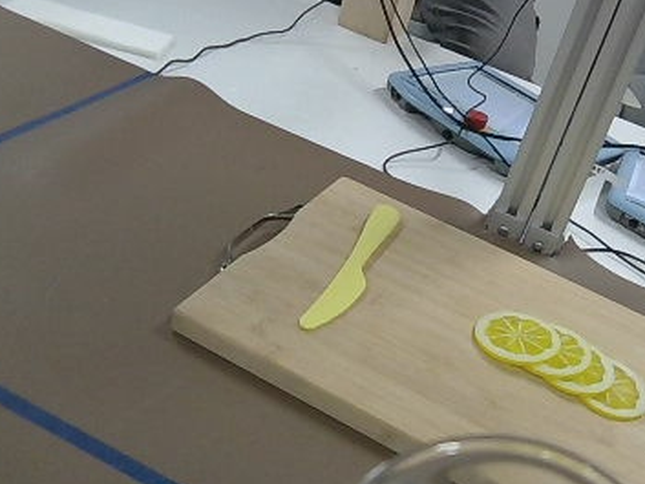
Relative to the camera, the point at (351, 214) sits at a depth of 0.675 m.
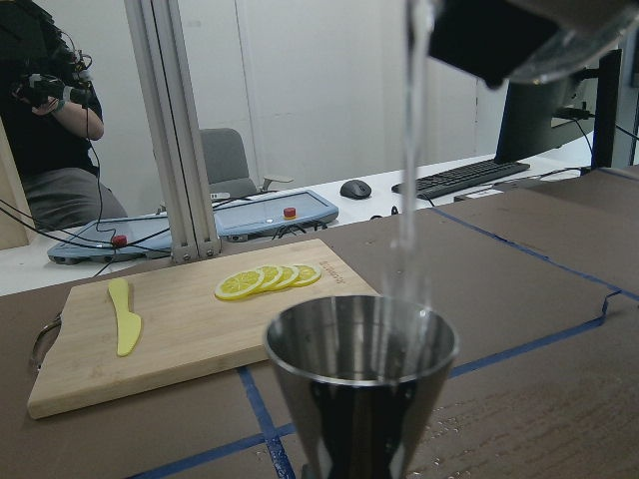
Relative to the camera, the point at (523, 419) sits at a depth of 0.333 m.
